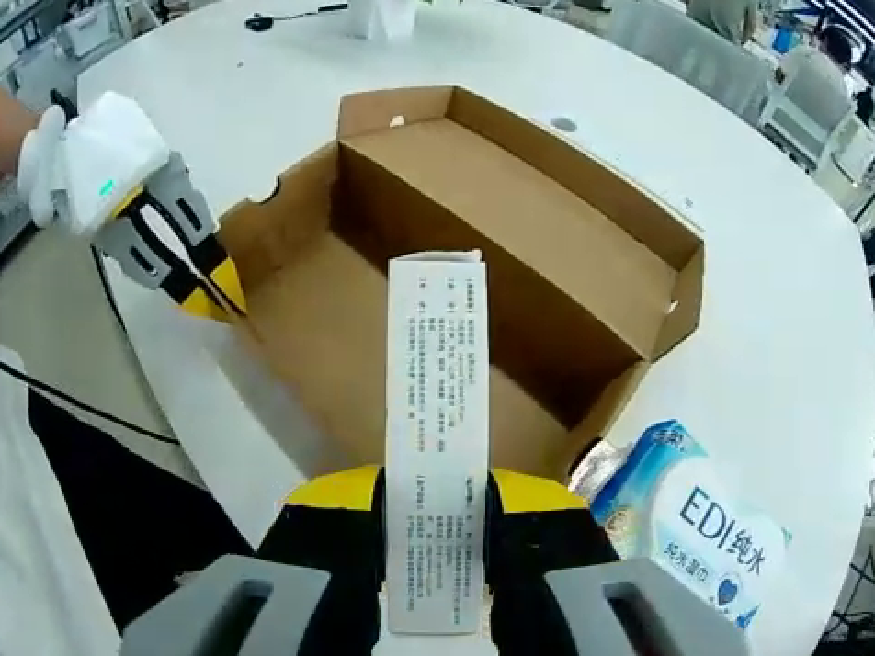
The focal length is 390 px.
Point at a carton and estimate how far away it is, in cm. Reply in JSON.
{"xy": [434, 467], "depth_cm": 9.6}
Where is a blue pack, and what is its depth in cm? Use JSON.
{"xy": [690, 533], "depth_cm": 12.3}
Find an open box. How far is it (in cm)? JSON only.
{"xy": [537, 245], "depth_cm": 25.9}
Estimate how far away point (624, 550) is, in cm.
13.1
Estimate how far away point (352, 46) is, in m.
0.656
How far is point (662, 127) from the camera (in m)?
0.544
